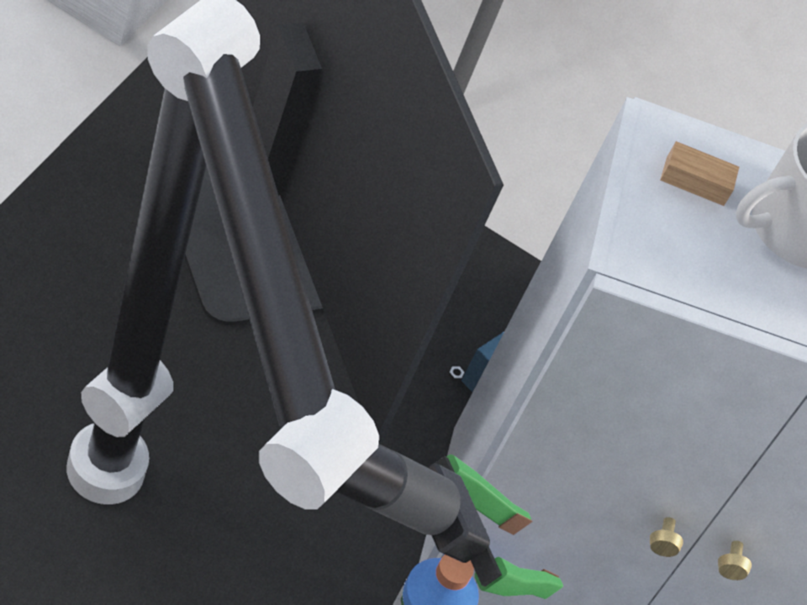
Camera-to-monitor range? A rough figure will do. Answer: Depth: 184 cm.
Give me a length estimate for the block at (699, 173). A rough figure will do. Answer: Somewhere around 6 cm.
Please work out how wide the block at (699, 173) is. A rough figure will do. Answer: 3 cm
